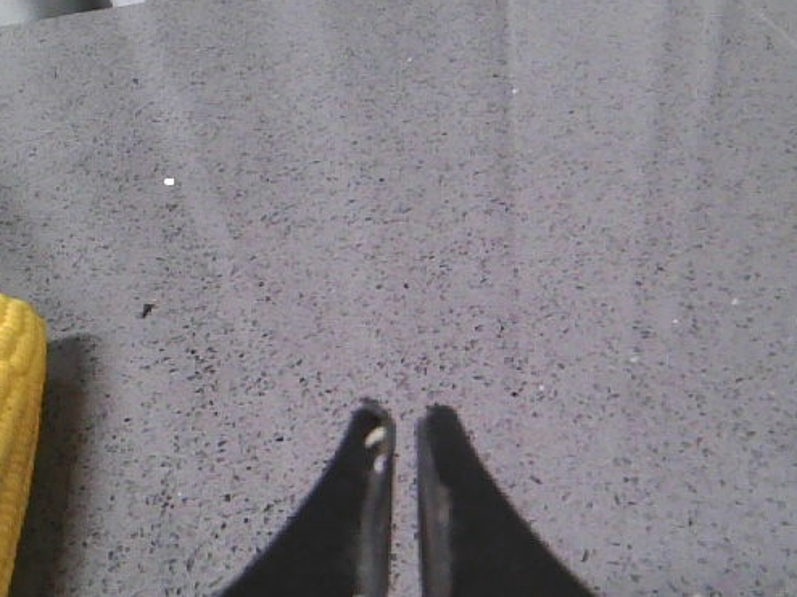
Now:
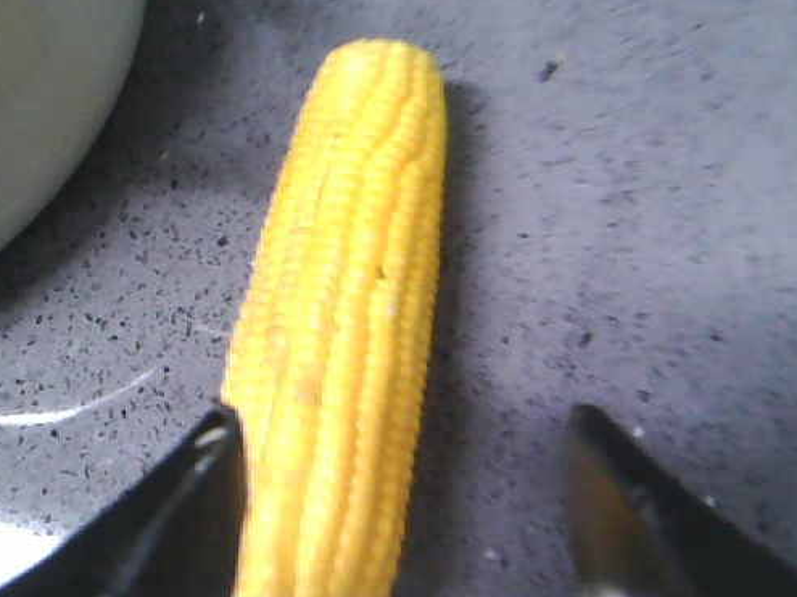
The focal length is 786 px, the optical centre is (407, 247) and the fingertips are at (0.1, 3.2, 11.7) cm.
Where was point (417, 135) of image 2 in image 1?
[6, 345]
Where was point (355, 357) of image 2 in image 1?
out of view
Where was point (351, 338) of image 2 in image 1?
out of view
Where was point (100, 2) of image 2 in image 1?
out of view
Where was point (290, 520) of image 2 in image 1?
out of view
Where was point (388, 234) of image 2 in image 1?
out of view
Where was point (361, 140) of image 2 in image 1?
out of view
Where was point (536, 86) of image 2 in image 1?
[137, 322]
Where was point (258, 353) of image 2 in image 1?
out of view
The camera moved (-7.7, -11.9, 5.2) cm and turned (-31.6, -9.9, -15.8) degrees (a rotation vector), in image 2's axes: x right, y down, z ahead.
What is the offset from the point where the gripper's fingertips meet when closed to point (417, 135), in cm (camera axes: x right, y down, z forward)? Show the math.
Match in image 1: (6, 345)
Lens distortion: small
Corrected for the turn = (6, 345) rotated by (31.6, 9.9, 15.8) degrees = (179, -203)
Disparity in y = -203 - 135 = -338 px
Pixels from centre = -203 - 247 = -450 px
Depth = (focal length · move down - pixels from centre · move ahead) / disparity = (786 · (-11.9) - (-450) · 5.2) / (-338) = (-9353.4 - (-2340)) / (-338) = -7013.4 / (-338) = 20.7 cm
Right of the camera = (x - centre x) · depth / focal length = (417 - 407) · 20.7 / 786 = 0.3 cm
Down from the camera = (y - centre y) · depth / focal length = (135 - 247) · 20.7 / 786 = -2.9 cm
From the fingertips = (right, down, depth) - fingertips = (0.3, -2.9, 20.7) - (0.1, 3.2, 11.7) = (0.2, -6.1, 9.0) cm
Would closing now pinch that exact spot? no
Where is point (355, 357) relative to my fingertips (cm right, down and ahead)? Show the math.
Match in image 1: out of view, so can't triangulate
Depth ≈ 18.2 cm
Right of the camera = (x - centre x) · depth / focal length = (355 - 407) · 18.2 / 786 = -1.2 cm
Down from the camera = (y - centre y) · depth / focal length = (357 - 247) · 18.2 / 786 = 2.5 cm
From the fingertips = (right, down, depth) - fingertips = (-1.2, 2.5, 18.2) - (0.1, 3.2, 11.7) = (-1.3, -0.7, 6.5) cm
Would closing now pinch that exact spot? no
